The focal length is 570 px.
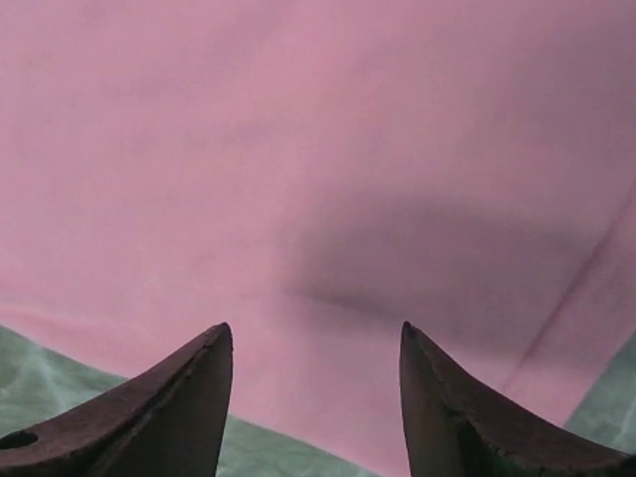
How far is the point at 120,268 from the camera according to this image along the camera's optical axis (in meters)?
0.185

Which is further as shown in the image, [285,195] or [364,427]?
[364,427]

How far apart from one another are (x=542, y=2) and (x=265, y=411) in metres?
0.152

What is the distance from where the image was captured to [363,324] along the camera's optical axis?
0.178 m

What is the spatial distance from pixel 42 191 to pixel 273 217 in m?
0.073

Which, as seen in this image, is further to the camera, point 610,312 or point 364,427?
point 364,427

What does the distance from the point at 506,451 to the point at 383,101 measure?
103mm

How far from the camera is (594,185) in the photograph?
148mm

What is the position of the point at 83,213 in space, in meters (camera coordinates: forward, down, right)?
(0.178, -0.008, -0.073)

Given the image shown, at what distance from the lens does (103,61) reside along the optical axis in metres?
0.157

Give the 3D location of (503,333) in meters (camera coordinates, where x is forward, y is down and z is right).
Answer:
(0.171, 0.029, 0.057)

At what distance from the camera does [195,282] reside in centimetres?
18.2

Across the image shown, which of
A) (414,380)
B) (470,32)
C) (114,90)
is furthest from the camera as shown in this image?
(114,90)

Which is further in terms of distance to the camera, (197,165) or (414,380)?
(197,165)

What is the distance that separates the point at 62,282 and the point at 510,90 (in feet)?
0.496

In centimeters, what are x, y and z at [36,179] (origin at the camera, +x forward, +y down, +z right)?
(17.6, -1.8, -8.6)

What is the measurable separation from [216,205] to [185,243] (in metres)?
0.017

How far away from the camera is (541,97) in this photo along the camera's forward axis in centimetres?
14.2

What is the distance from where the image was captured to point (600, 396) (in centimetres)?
17.5

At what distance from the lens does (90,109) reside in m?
0.164

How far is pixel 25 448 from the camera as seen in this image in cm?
7.1

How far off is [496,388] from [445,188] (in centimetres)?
7.0

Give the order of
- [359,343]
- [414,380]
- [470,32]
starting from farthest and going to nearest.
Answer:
[359,343] → [470,32] → [414,380]
